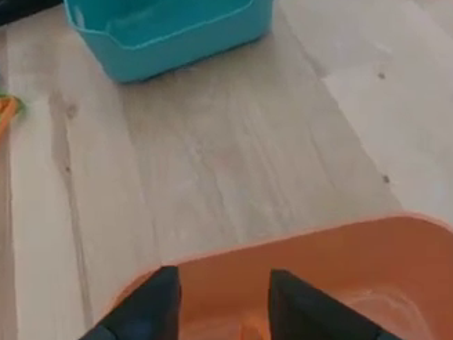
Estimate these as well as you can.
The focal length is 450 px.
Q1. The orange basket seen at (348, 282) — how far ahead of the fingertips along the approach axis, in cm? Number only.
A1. 9.8

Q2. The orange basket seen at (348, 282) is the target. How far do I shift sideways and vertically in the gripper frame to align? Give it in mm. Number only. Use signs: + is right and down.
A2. [69, 56]

